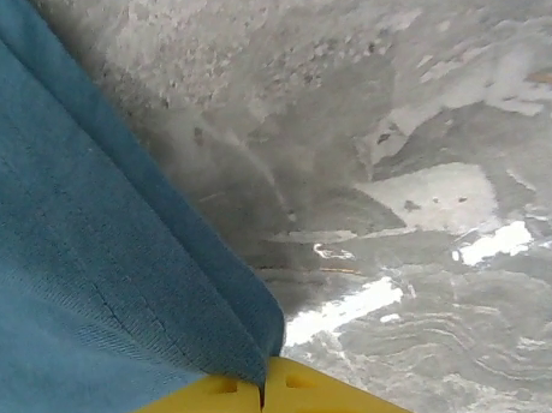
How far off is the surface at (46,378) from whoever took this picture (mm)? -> Looks like 156mm.
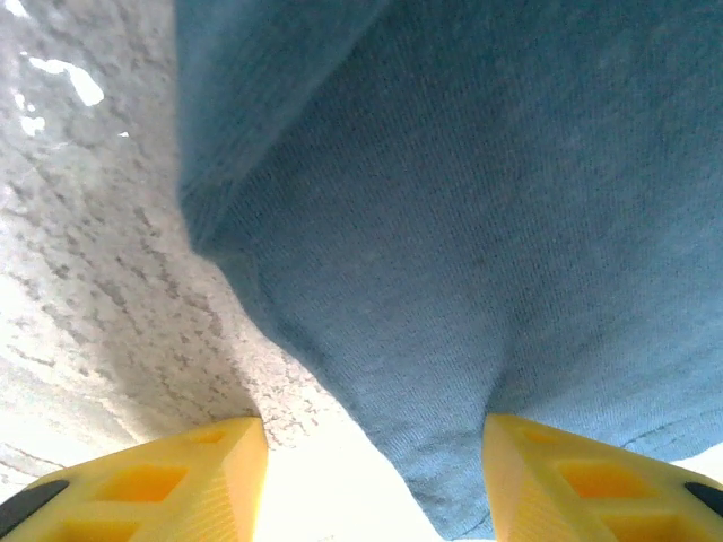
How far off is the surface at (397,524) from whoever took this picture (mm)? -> Looks like 124mm.
